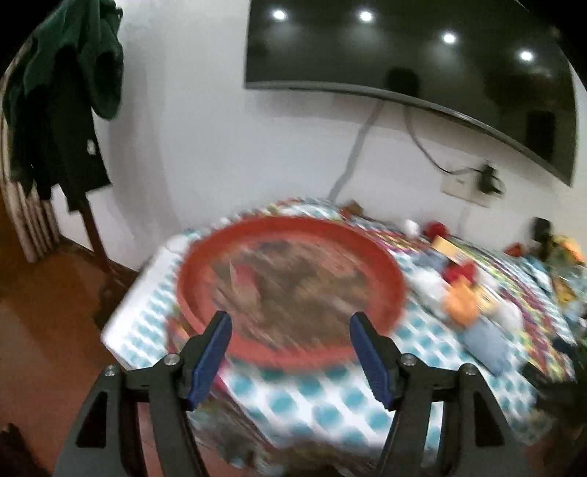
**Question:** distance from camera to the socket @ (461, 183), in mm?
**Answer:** around 436 millimeters

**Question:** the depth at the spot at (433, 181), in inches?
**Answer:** around 18.4 inches

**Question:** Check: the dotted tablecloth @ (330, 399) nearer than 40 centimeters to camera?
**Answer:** yes

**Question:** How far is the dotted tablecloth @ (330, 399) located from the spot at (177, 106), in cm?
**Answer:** around 80.7 centimeters

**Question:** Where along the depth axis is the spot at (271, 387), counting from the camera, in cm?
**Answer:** around 19.4 centimeters

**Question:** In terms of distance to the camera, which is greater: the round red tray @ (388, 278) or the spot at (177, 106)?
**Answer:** the spot at (177, 106)

